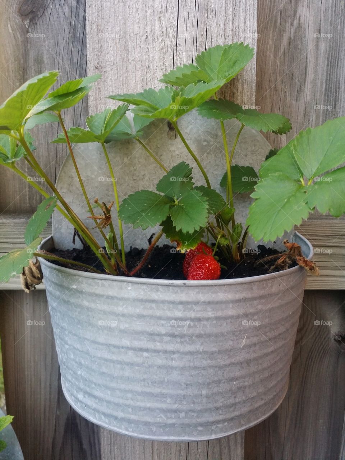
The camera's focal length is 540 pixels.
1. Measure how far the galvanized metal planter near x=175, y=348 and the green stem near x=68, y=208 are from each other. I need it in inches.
5.6 inches
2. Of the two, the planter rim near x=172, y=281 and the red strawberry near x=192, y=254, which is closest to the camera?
the planter rim
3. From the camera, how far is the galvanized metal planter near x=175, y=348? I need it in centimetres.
40.3 centimetres
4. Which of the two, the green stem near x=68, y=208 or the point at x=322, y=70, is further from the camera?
the point at x=322, y=70
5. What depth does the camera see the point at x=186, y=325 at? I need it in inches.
15.6 inches
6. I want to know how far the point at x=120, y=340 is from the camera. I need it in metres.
0.409 metres
